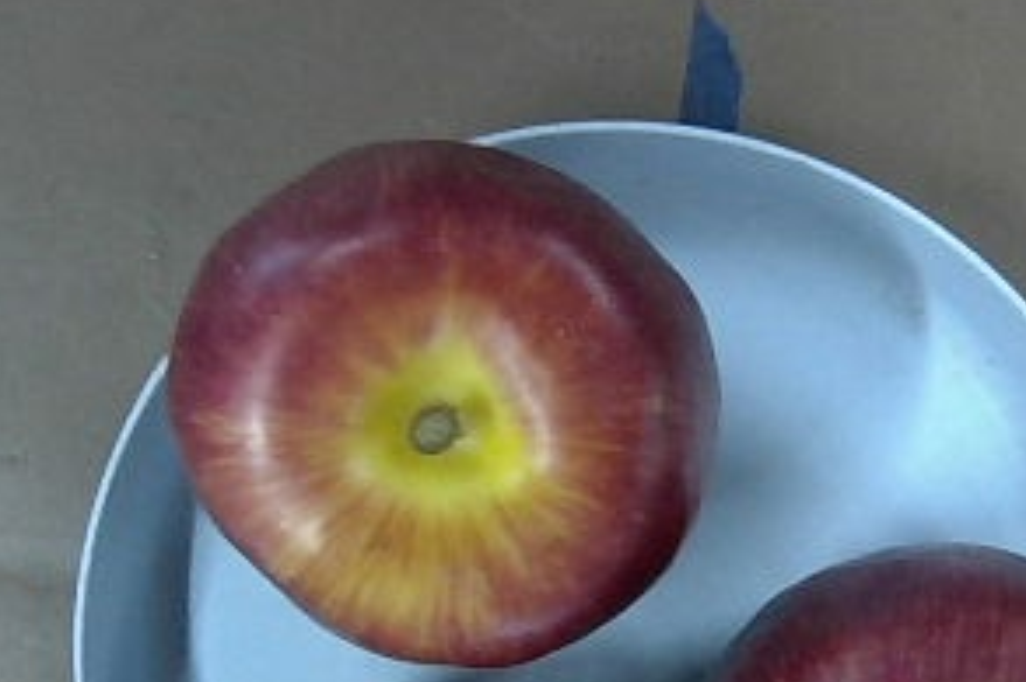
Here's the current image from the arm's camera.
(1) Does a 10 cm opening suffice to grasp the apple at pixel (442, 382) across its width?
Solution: yep
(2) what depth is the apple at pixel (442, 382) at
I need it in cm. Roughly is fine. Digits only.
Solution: 22
